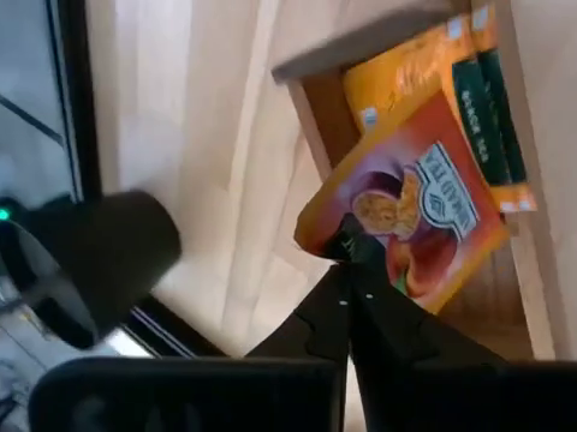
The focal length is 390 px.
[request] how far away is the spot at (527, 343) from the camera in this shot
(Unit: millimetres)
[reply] The depth is 173 mm.
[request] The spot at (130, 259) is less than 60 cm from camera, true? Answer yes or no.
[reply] Yes
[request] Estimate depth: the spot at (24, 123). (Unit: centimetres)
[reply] It's 214.4 cm away.
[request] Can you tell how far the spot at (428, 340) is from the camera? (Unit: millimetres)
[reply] 64 mm from the camera.
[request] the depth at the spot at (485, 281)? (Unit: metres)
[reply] Roughly 0.192 m.
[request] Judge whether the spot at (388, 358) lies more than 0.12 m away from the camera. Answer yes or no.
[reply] No
